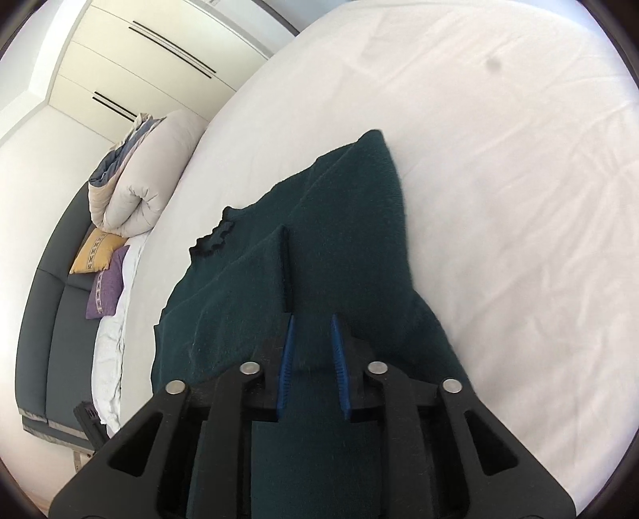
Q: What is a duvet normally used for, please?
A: It is normally used to keep a person warm in bed.
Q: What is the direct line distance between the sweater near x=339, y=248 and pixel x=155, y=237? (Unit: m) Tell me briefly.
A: Straight line: 0.882 meters.
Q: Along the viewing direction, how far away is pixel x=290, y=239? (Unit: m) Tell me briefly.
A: About 0.201 meters from the camera.
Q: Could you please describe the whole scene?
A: A dark green piece of fabric, which looks like a garment, lies on a bed with a white sheet, just in front of two black gripper fingers. Rolled bedding and two small cushions, one yellow and one purple, sit near a dark padded headboard. Cream cabinets with dark handles are in the background.
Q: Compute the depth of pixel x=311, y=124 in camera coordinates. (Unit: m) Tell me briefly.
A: Around 0.275 meters.
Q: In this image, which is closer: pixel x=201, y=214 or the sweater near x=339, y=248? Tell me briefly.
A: The sweater near x=339, y=248, by the look of it.
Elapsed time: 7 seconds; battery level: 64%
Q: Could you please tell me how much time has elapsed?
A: The elapsed time is 7 seconds.
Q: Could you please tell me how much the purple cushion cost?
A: I can't tell from the photo.
